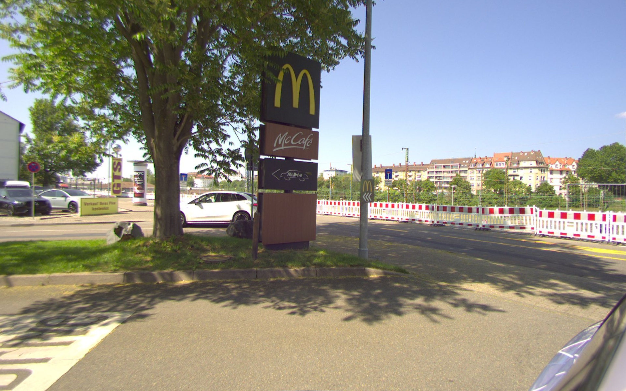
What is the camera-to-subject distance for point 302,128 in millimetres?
7495

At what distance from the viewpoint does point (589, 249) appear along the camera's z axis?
974 cm

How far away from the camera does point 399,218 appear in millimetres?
18057

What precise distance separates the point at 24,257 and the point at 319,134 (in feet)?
20.2

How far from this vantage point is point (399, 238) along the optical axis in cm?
1197

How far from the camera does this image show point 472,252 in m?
9.72

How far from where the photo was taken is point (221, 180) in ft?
26.3

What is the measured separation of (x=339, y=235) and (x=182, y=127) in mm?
6590

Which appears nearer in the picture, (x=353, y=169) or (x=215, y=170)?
(x=353, y=169)

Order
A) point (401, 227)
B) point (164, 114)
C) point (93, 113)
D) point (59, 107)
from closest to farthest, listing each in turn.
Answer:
point (164, 114), point (59, 107), point (93, 113), point (401, 227)

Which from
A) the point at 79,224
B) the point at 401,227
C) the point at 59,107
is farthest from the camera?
the point at 79,224

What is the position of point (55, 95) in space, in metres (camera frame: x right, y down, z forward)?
(-6.09, -2.22, 7.77)

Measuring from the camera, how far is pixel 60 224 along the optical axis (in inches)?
670

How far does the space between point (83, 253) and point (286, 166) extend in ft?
13.9

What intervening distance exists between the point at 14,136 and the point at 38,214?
156 feet

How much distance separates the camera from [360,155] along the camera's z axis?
7.26 m

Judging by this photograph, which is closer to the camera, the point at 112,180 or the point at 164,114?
the point at 164,114

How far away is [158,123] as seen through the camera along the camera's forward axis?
21.7 feet

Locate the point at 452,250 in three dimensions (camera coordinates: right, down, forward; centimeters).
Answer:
(439, 173, 990)

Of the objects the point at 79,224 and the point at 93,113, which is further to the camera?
the point at 79,224

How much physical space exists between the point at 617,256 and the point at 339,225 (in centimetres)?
1001

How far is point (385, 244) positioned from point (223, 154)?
5490mm

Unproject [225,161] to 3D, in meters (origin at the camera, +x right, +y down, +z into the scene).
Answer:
(-2.06, -0.72, 8.04)
